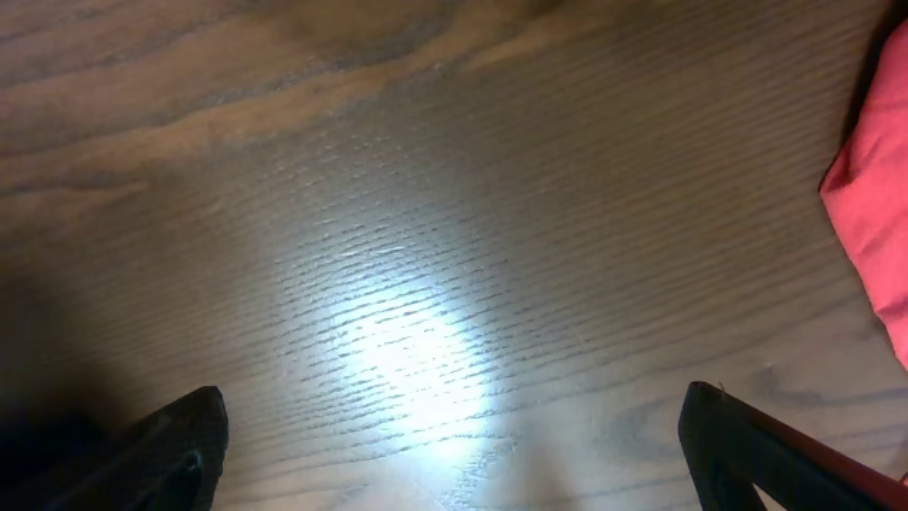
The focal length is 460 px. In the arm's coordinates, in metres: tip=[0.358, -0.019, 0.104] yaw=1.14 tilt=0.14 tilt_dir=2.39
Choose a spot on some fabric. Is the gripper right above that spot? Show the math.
Fabric: pixel (866, 182)
Going straight down, the gripper lands at: (440, 255)
Offset right in the picture ~ 0.181 m
Offset up in the picture ~ 0.033 m
Picture right, in the arm's axes = (cos(yaw), sin(yaw)) = (cos(1.14), sin(1.14)) = (0.418, 0.909)
Picture up, in the arm's axes = (-sin(yaw), cos(yaw)) = (-0.909, 0.418)
Move = offset right * picture right + offset up * picture up = 0.181 * (0.418, 0.909) + 0.033 * (-0.909, 0.418) = (0.046, 0.178) m
New position = tip + move = (0.358, -0.019) + (0.046, 0.178) = (0.404, 0.159) m
Length of the move = sqrt(0.046**2 + 0.178**2) = 0.184 m
Lined up (within 0.02 m)? 0.184 >= 0.02, so no
